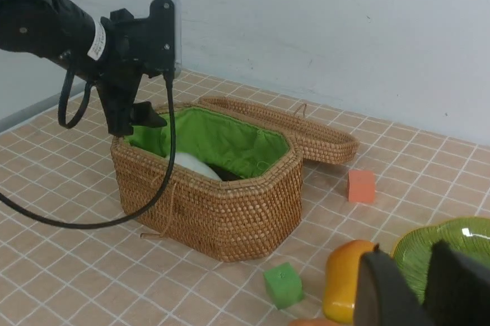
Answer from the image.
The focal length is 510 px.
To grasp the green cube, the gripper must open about 1.6 inches.
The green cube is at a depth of 23.1 inches.
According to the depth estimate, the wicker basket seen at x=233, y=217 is 24.0 inches from the camera.
